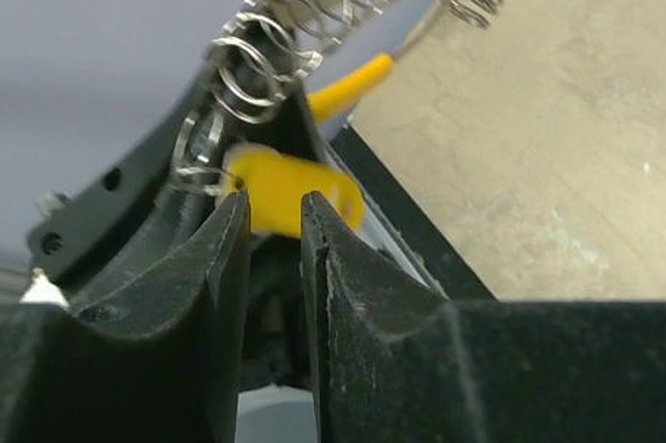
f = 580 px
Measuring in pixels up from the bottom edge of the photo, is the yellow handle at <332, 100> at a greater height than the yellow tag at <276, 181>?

yes

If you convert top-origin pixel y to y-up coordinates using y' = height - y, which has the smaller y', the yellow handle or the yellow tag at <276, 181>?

the yellow tag

